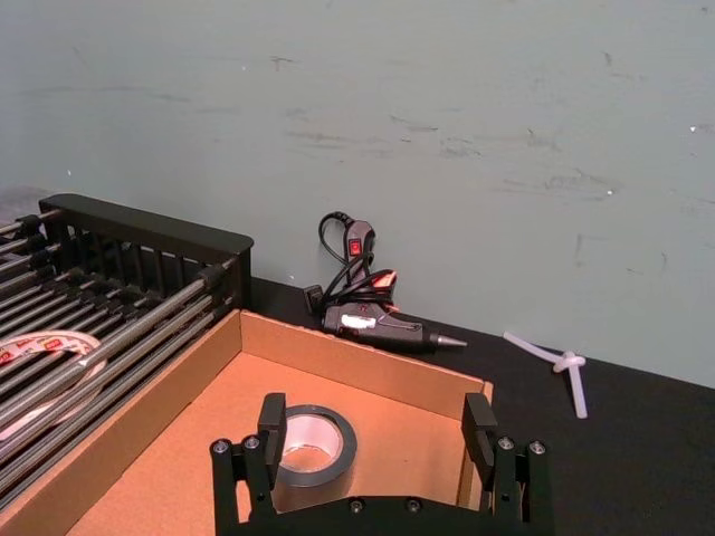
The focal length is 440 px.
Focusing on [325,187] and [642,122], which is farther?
[325,187]

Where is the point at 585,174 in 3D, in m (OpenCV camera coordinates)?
(0.168, -0.075, 0.326)

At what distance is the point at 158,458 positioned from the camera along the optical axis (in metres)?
0.267

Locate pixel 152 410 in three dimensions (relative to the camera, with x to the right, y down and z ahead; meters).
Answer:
(-0.129, 0.084, 0.271)

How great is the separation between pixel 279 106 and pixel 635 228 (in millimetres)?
306

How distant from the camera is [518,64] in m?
0.310

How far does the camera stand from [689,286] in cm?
33.6

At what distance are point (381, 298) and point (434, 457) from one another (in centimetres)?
13.7

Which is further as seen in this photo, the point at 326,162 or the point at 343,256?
the point at 343,256

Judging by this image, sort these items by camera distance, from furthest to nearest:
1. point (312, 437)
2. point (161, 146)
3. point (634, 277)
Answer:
1. point (161, 146)
2. point (634, 277)
3. point (312, 437)

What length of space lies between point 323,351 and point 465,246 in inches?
6.04

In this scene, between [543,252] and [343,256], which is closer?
[543,252]

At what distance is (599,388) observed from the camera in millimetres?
360

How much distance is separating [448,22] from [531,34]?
0.058 m

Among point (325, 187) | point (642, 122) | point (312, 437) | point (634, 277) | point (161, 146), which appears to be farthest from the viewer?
point (161, 146)

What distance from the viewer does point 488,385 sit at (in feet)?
0.964

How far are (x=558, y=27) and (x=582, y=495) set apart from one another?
0.999ft

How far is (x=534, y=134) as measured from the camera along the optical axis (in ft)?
1.071

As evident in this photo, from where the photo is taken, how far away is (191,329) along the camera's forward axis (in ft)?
1.011

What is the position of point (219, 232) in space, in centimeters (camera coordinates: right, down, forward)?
(-11.6, -3.4, 36.1)

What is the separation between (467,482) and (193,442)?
0.170 metres

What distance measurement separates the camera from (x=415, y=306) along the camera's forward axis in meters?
0.428

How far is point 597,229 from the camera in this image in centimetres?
34.1
